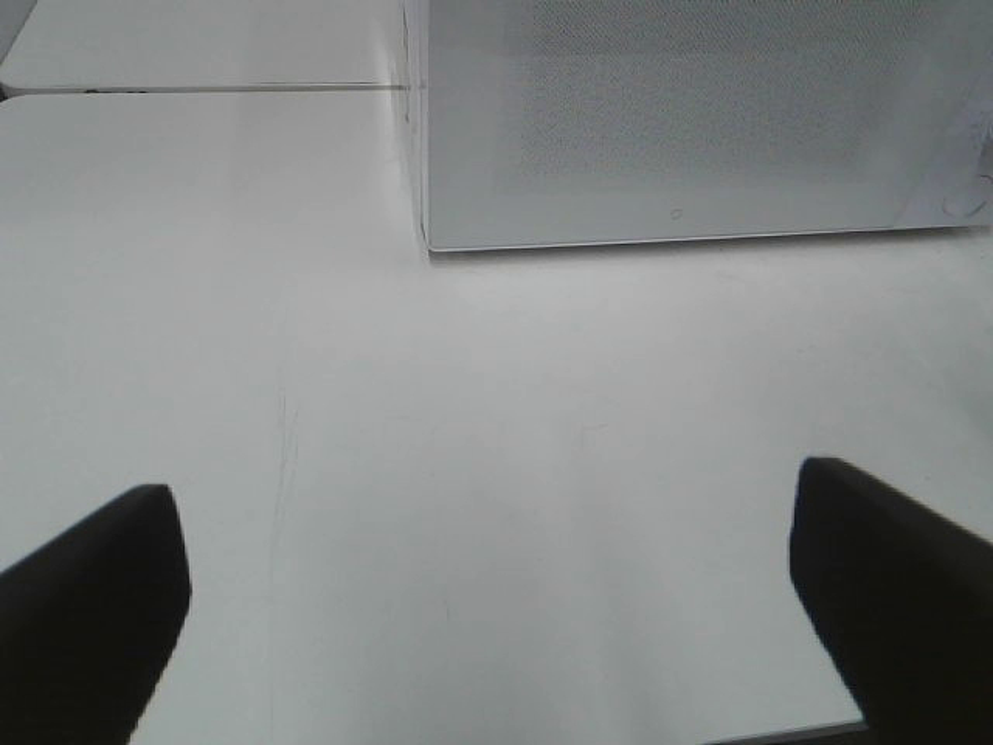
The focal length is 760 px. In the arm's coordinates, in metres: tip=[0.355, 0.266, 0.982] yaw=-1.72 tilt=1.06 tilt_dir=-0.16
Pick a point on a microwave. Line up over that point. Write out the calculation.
Microwave: pixel (577, 123)
Spot straight below the gripper: below the image
Gap right in the image ≈ 0.060 m
Gap up in the image ≈ 0.347 m
Image right, in the arm's axes = (cos(yaw), sin(yaw)) = (cos(-1.72), sin(-1.72)) = (-0.149, -0.989)
Image up, in the arm's axes = (-sin(yaw), cos(yaw)) = (0.989, -0.149)
Move = gap right · image right + gap up · image up = 0.060 · (-0.149, -0.989) + 0.347 · (0.989, -0.149) = (0.334, -0.111) m
New position = tip + move = (0.355, 0.266) + (0.334, -0.111) = (0.689, 0.155) m
Distance to move = √(0.334² + (-0.111)²) = 0.352 m
Lined up to begin with (within 0.02 m)? 0.352 ≥ 0.02, so no
